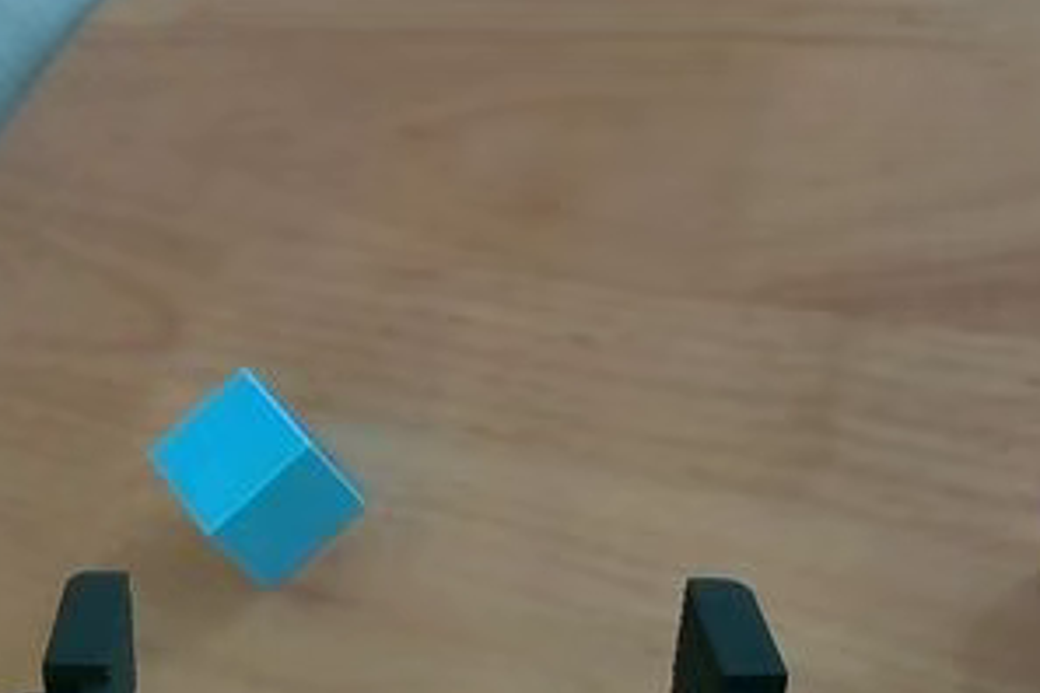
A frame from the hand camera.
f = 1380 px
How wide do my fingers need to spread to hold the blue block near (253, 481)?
about 30 millimeters
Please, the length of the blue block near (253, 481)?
about 43 millimeters
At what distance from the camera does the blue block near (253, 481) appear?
about 294 millimeters
